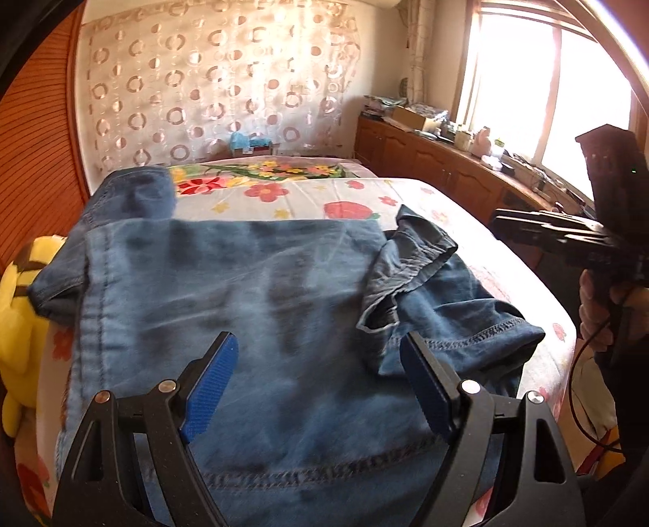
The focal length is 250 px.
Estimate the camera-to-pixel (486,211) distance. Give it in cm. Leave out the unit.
115.9
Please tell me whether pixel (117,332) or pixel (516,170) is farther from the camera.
pixel (516,170)
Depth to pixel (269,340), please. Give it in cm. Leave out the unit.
15.4
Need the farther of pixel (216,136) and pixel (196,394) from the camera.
pixel (216,136)
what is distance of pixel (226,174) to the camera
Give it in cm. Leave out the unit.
111.1
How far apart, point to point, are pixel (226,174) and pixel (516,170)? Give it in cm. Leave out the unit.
170.3
